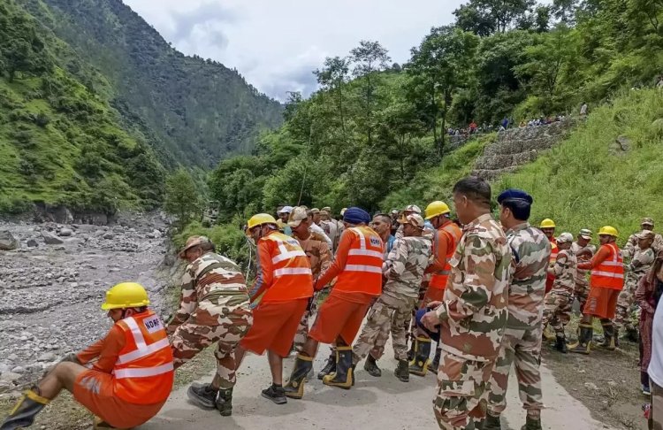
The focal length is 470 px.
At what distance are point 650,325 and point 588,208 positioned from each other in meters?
9.96

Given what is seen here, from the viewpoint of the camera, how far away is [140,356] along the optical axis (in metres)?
3.66

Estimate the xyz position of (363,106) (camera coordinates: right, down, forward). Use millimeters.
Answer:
(2278, -7646, 33312)

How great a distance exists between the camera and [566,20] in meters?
42.6

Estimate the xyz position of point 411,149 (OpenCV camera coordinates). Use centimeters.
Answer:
(394, -320, 2325)

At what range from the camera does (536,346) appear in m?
4.23

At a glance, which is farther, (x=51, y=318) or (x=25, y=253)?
(x=25, y=253)

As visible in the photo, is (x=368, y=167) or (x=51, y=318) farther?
(x=368, y=167)

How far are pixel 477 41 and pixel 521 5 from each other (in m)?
14.8

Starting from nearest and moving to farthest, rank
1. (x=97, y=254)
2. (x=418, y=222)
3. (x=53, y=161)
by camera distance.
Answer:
(x=418, y=222) → (x=97, y=254) → (x=53, y=161)

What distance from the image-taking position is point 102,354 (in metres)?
3.71

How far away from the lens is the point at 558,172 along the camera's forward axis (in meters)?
18.0

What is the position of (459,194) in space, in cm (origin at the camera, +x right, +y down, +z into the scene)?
(95, -15, 351)

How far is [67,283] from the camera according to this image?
22203mm

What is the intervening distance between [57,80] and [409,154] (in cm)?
7383

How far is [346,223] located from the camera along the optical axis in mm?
5855

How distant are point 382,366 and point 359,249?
208 centimetres

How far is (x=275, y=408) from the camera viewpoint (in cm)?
486

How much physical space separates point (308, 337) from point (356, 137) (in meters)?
23.1

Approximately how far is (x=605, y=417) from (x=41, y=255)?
32.1 meters

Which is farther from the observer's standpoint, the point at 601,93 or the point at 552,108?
the point at 552,108

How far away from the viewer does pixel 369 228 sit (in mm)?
5582

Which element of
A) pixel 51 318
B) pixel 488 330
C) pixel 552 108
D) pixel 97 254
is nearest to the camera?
pixel 488 330
